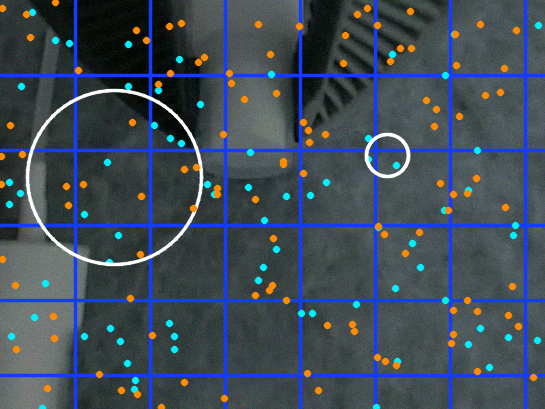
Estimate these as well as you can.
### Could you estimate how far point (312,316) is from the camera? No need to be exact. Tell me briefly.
It's roughly 123 mm from the lens.

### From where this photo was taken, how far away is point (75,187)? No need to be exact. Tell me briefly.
125 mm, roughly.

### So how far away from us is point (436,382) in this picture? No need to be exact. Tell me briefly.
I'd say 123 mm.

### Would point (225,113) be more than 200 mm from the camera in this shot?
no

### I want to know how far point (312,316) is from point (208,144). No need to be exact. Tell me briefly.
roughly 42 mm

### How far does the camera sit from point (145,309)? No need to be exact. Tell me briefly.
About 121 mm.

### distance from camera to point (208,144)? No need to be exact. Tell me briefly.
Estimated at 114 mm.

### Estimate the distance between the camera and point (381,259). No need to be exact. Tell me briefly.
Estimated at 127 mm.

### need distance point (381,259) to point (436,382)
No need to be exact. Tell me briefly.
Roughly 27 mm.

